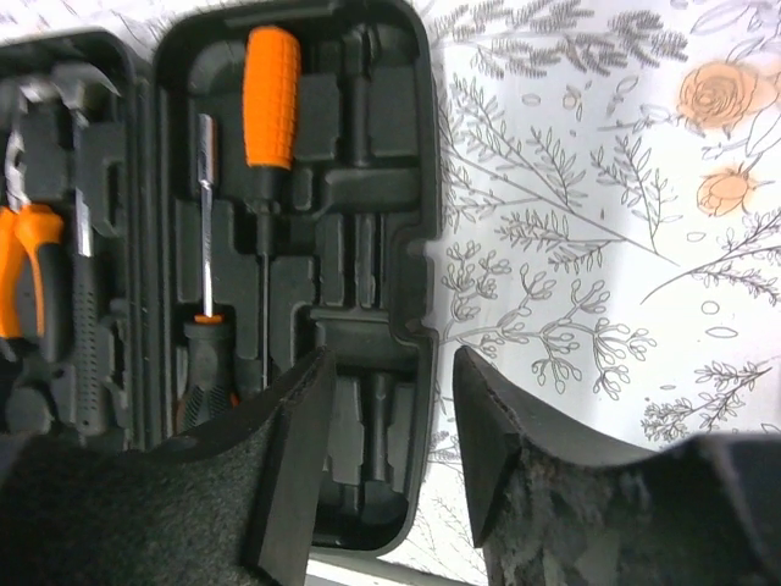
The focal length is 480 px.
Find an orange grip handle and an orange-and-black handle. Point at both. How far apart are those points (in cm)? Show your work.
Orange grip handle: pixel (272, 70), depth ≈ 21.7 cm
Orange-and-black handle: pixel (31, 232), depth ≈ 27.3 cm
Gap in the image plane ≈ 16.8 cm
Depth gap = 27.3 - 21.7 = 5.6 cm
Distance = √(gap in the image plane² + depth gap²) = √(16.8² + 5.6²) = 17.7 cm
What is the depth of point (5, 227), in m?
0.279
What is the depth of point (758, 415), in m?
0.196
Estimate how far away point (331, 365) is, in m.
0.150
